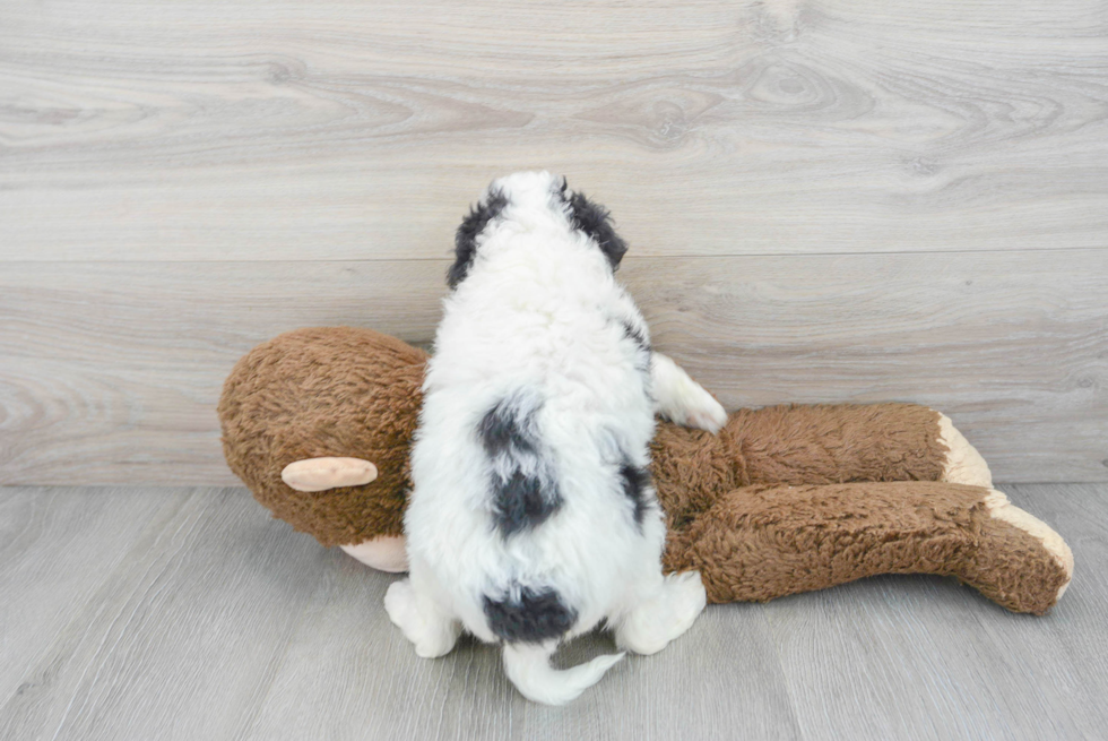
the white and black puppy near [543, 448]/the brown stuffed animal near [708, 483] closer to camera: white and black puppy
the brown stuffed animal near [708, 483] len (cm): 56.0
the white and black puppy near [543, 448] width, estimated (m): 0.177
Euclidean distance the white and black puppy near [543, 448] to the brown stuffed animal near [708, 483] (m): 0.174
